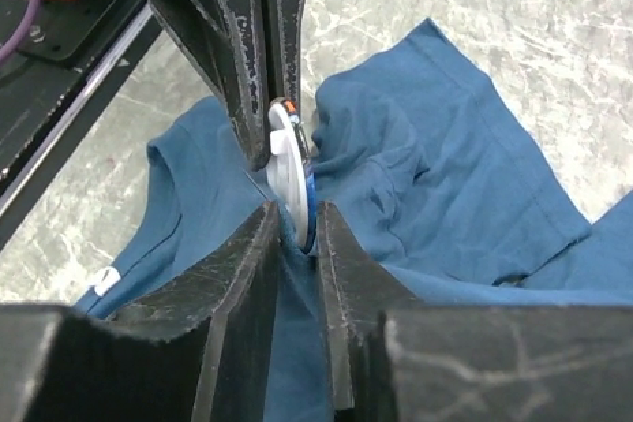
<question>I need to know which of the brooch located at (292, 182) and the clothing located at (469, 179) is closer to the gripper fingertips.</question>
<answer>the brooch</answer>
